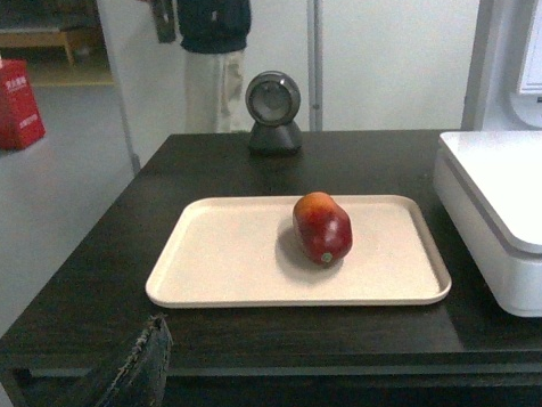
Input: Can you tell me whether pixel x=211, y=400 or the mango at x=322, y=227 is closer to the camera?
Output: For pixel x=211, y=400 versus the mango at x=322, y=227, closer to the camera is pixel x=211, y=400.
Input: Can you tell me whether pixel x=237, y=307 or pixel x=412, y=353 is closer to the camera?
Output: For pixel x=237, y=307 versus pixel x=412, y=353, closer to the camera is pixel x=412, y=353.
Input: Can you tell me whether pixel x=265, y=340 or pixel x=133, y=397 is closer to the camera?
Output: For pixel x=265, y=340 versus pixel x=133, y=397, closer to the camera is pixel x=133, y=397.
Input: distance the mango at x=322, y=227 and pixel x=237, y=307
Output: Measured point to point, the mango at x=322, y=227 and pixel x=237, y=307 are 4.6 in apart.
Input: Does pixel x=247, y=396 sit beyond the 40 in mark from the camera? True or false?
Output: false
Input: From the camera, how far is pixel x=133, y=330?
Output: Judging by eye, pixel x=133, y=330 is 16.9 in from the camera.
